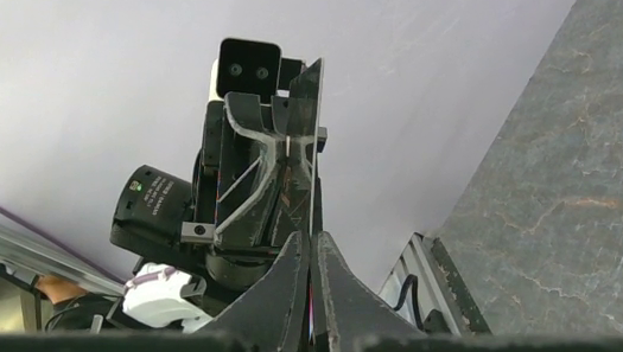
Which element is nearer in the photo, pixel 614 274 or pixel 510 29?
pixel 614 274

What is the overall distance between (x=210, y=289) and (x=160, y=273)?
15.1 centimetres

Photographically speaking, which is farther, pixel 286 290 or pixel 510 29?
pixel 510 29

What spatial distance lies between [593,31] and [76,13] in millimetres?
668

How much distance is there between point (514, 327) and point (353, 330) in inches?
17.46

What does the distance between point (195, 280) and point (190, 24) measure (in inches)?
17.01

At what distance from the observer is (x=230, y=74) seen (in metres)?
0.348

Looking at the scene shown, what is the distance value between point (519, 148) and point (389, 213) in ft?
0.830

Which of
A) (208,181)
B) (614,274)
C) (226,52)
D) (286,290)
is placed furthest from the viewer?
(614,274)

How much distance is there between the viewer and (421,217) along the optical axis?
2.663 feet

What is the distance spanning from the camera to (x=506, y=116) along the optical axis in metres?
0.686

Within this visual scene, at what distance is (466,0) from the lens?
0.716m

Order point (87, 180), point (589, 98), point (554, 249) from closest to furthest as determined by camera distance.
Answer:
point (554, 249) → point (589, 98) → point (87, 180)

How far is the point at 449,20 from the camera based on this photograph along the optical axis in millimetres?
725

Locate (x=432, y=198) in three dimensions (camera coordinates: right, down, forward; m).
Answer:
(0.190, 0.035, 0.802)

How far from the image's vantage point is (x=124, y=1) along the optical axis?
2.367ft

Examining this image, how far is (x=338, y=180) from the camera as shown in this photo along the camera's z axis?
0.795 metres

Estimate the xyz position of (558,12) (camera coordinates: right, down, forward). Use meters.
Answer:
(0.347, -0.230, 0.717)

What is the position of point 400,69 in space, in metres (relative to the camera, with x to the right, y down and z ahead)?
(0.130, -0.155, 0.745)

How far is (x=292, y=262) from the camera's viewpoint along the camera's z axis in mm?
114

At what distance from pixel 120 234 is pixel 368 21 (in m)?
0.498

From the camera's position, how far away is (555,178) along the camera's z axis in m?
0.509

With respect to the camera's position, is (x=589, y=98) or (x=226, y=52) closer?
(x=226, y=52)
